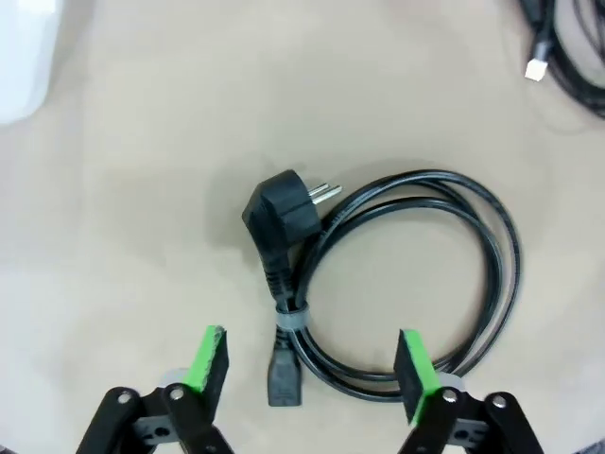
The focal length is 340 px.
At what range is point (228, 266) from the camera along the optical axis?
21.0 centimetres

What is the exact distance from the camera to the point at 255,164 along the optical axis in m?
0.20

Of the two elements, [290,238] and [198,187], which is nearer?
[290,238]

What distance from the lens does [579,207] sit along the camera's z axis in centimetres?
20.5

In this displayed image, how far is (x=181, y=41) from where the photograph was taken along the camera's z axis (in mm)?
175

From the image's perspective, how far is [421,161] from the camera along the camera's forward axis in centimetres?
19.6

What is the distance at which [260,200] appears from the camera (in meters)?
0.17

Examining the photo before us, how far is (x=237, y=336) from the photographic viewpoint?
222 millimetres

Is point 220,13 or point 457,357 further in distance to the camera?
point 457,357

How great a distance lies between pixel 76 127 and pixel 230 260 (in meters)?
0.14

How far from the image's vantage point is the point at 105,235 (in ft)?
0.67

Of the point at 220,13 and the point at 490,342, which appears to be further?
the point at 490,342

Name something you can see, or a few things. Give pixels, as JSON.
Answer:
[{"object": "coiled black cable", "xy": [282, 216]}]

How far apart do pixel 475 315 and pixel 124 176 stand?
25.8cm

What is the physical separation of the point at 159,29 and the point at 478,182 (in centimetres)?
22.4

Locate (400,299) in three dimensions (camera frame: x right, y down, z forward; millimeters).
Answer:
(64, 43, 218)

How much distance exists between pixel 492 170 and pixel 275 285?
156mm

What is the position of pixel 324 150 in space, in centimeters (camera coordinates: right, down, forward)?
(1.3, -4.8, 19.4)
